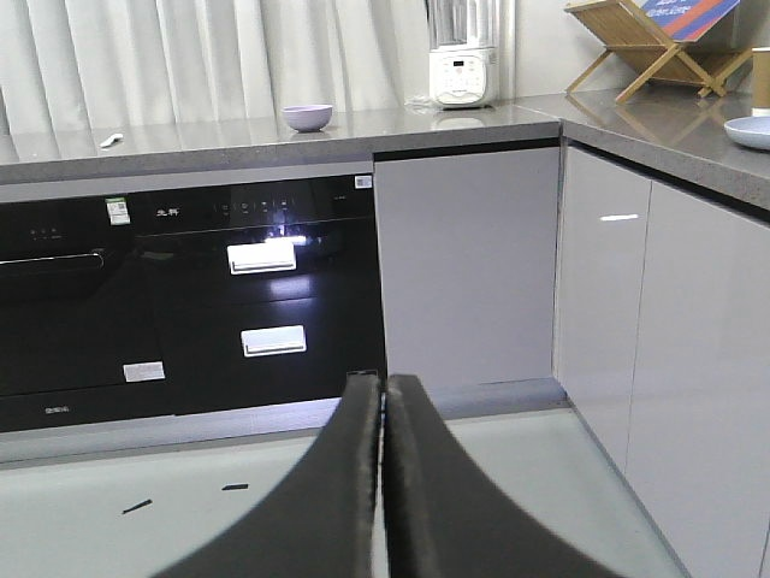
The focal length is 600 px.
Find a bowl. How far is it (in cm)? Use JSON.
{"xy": [309, 116], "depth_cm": 150.0}
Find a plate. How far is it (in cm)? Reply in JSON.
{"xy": [748, 130], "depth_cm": 100.1}
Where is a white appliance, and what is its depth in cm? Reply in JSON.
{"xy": [463, 75], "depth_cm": 172.8}
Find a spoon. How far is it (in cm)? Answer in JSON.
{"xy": [111, 140], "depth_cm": 159.0}
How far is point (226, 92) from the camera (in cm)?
195.8
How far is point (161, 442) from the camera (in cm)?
169.3
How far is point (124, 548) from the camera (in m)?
1.36
